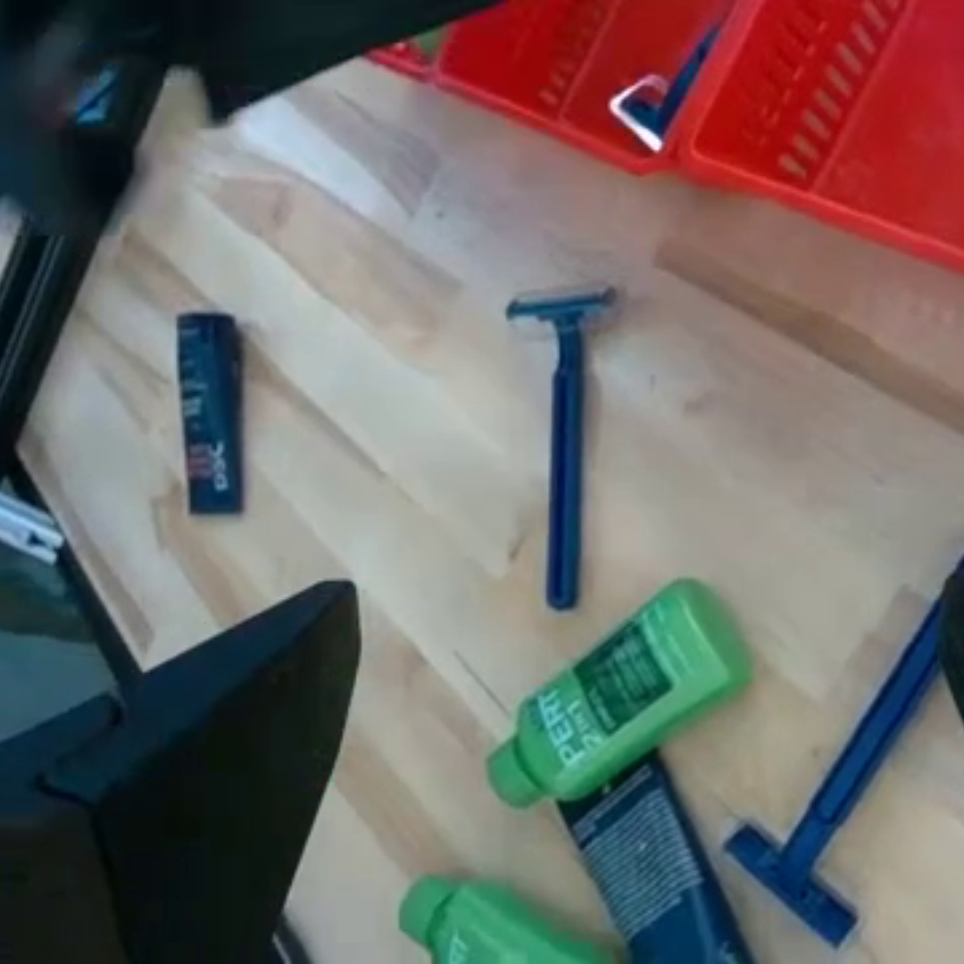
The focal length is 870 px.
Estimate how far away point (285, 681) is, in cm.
8.4
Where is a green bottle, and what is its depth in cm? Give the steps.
Location: (665, 668)
Edges: (579, 661), (650, 749)
Size in pixels = sqrt((650 - 579)^2 + (749 - 661)^2) = 113 px
Real size ≈ 3.4 cm
Distance = focal length * real size / size in pixels = 870 * 3.4 / 113 = 26.2 cm
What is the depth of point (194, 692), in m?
0.074
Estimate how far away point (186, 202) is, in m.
0.514
